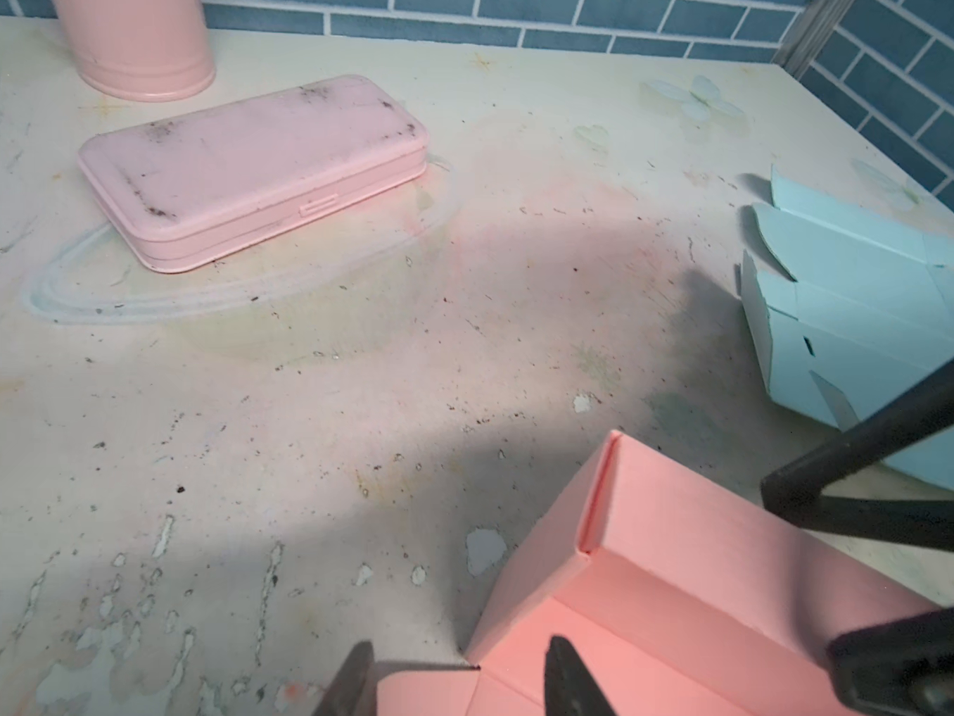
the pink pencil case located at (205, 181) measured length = 20.1 cm
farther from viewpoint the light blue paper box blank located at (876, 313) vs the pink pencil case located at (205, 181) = The light blue paper box blank
